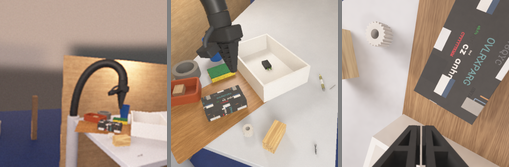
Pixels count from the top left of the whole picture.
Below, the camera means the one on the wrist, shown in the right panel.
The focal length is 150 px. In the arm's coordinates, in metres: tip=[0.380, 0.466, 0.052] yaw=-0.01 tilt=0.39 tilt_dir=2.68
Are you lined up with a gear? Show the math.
Gear: at (383, 35)
Spot straight below the gripper: (449, 97)
Offset right in the picture ≈ -0.101 m
Offset up in the picture ≈ 0.075 m
Picture right, in the arm's axes = (cos(yaw), sin(yaw)) = (cos(-0.01), sin(-0.01)) = (1.000, -0.010)
Picture up, in the arm's axes = (-sin(yaw), cos(yaw)) = (0.010, 1.000)
Move = offset right × picture right + offset up × picture up = -0.101 × (1.000, -0.010) + 0.075 × (0.010, 1.000) = (-0.100, 0.076) m
Target = tip + move = (0.380, 0.466) + (-0.100, 0.076) = (0.280, 0.542) m
Distance to move = √((-0.100)² + 0.076²) = 0.126 m
Lined up (within 0.02 m)? 0.126 ≥ 0.02, so no
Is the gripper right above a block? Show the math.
Block: at (342, 55)
Spot straight below the gripper: (449, 97)
Offset right in the picture ≈ -0.174 m
Offset up in the picture ≈ 0.047 m
Picture right, in the arm's axes = (cos(yaw), sin(yaw)) = (cos(-0.01), sin(-0.01)) = (1.000, -0.010)
Picture up, in the arm's axes = (-sin(yaw), cos(yaw)) = (0.010, 1.000)
Move = offset right × picture right + offset up × picture up = -0.174 × (1.000, -0.010) + 0.047 × (0.010, 1.000) = (-0.174, 0.049) m
Target = tip + move = (0.380, 0.466) + (-0.174, 0.049) = (0.206, 0.515) m
Distance to move = √((-0.174)² + 0.049²) = 0.181 m
Lined up (within 0.02 m)? 0.181 ≥ 0.02, so no
